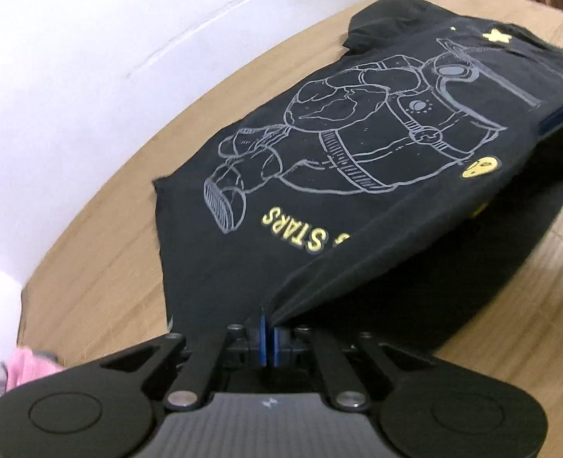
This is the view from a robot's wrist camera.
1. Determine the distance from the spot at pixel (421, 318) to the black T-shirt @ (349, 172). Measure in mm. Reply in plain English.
The actual distance between the spot at pixel (421, 318) and the black T-shirt @ (349, 172) is close to 148 millimeters.
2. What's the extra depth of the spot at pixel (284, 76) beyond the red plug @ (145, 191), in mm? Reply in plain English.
No red plug in view, so I can't say.
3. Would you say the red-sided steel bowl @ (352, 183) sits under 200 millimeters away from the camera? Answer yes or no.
The camera can't see the red-sided steel bowl from here.
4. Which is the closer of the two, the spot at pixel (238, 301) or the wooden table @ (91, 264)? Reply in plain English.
Between the spot at pixel (238, 301) and the wooden table @ (91, 264), the lens is nearest to the spot at pixel (238, 301).
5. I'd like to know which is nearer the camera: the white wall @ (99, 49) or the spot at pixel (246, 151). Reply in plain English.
In this photo, of the white wall @ (99, 49) and the spot at pixel (246, 151), the one closer to the camera is the spot at pixel (246, 151).
